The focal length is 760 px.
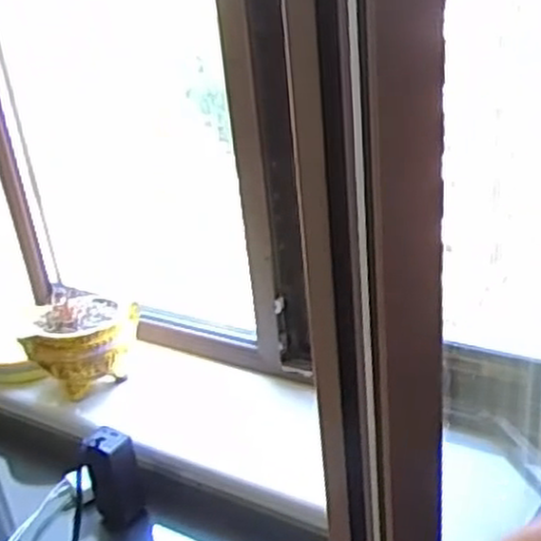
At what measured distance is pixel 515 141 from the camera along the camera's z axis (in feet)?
2.529

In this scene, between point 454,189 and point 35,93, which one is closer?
point 454,189

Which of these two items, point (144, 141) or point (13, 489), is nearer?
point (13, 489)

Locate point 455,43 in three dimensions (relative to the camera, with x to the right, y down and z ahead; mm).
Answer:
(174, -211, 722)

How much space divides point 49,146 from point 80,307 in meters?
0.397

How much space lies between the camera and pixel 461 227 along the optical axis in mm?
783

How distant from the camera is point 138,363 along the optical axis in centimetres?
120.6

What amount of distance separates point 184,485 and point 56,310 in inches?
13.18

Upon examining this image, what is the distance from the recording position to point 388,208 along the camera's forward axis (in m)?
0.328

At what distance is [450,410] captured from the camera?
2.580ft

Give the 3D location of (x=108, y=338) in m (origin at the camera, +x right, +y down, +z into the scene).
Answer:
(-0.238, 0.102, 1.125)

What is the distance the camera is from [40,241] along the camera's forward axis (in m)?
1.427

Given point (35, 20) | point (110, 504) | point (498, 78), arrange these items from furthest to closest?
point (35, 20) > point (110, 504) > point (498, 78)

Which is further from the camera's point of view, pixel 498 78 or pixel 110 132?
pixel 110 132

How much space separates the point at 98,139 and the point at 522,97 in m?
0.979

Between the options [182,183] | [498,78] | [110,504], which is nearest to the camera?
[498,78]

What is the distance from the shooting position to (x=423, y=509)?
0.424m

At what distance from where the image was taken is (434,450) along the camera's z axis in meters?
0.420

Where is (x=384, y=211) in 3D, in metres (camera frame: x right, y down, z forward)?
(0.049, -0.025, 0.325)

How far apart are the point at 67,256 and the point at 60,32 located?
0.402 meters

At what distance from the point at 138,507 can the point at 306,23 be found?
830mm

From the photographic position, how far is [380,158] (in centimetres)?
31.1

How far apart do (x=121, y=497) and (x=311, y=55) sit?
79.3 centimetres
